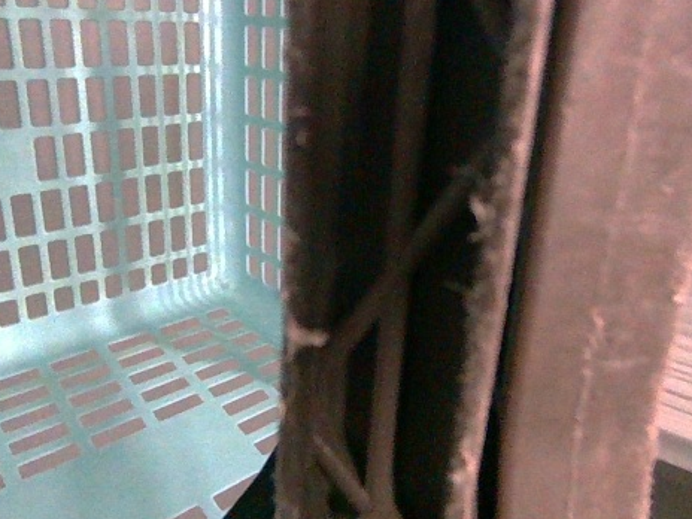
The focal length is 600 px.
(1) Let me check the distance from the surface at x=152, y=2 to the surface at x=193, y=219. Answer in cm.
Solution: approx. 12.0 cm
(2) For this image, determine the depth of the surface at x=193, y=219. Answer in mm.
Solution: approx. 349 mm
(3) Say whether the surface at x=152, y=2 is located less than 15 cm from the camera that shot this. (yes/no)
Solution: no
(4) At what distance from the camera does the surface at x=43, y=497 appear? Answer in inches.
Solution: approx. 9.5 in
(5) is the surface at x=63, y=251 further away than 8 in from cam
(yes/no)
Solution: yes
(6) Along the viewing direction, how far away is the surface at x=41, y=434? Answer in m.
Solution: approx. 0.269 m
